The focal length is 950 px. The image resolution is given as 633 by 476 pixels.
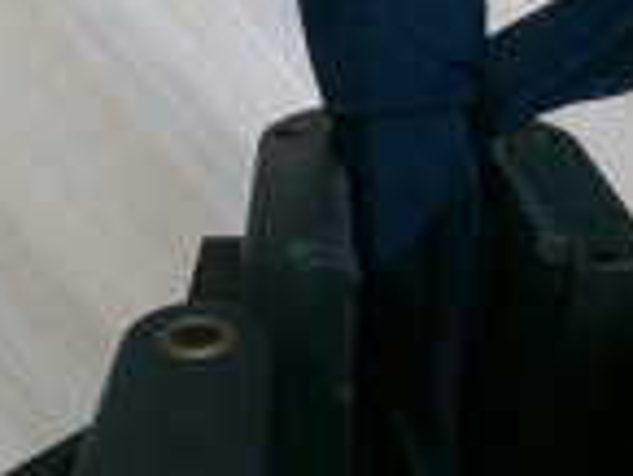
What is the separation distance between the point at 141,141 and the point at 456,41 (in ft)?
0.422

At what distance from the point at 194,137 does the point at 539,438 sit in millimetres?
140

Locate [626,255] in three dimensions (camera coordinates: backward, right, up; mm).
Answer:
(-75, 25, -1)

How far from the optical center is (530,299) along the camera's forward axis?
0.079 m

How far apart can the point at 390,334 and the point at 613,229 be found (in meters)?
0.022

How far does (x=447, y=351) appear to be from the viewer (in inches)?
3.38

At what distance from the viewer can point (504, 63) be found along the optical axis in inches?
3.67

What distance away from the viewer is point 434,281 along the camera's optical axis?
86 millimetres

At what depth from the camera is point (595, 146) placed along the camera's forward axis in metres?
0.234

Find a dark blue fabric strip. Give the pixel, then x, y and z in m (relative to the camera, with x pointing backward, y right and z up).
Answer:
(395, 19), at (-0.083, 0.007, 0.020)

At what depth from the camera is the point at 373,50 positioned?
0.276ft

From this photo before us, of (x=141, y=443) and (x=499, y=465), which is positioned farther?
(x=499, y=465)

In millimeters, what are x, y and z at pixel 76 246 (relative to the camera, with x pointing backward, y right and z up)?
(-197, -49, -1)

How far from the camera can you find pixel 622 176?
234mm

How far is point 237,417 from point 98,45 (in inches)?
6.13

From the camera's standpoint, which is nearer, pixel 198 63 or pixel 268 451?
pixel 268 451

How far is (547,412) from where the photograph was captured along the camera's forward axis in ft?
0.258

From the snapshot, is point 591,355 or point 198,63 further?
point 198,63
